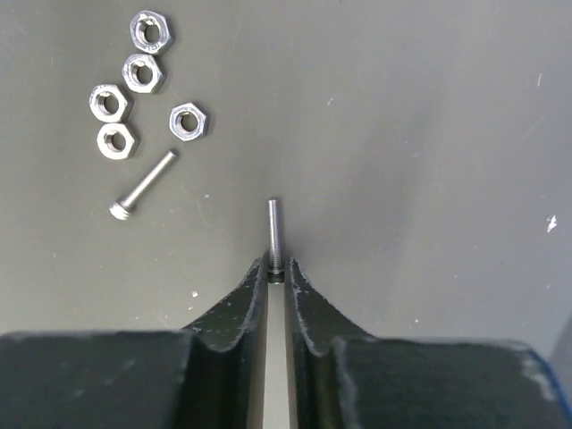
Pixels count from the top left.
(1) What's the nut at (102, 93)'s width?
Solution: 1.5 cm
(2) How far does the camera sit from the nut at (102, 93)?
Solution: 13.1 cm
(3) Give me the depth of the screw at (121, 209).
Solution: 14.5 cm
